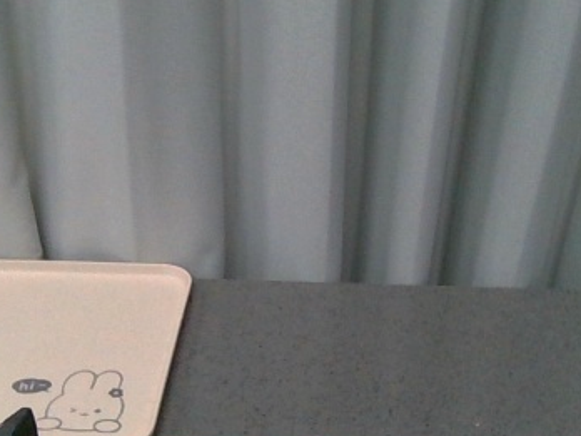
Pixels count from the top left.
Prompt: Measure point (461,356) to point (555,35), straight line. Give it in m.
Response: The real-world distance between point (461,356) and point (555,35) is approximately 0.29 meters.

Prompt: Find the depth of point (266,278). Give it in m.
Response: Along the camera's viewing axis, point (266,278) is 0.70 meters out.

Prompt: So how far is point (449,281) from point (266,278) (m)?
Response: Taking depth into account, point (449,281) and point (266,278) are 0.20 meters apart.

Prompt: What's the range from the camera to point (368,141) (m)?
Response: The distance between the lens and point (368,141) is 0.66 meters.

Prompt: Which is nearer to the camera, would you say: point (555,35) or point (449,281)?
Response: Weighing point (555,35) against point (449,281) for camera distance, the nearer is point (555,35).

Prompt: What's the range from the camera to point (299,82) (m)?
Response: Looking through the camera, point (299,82) is about 0.60 meters away.

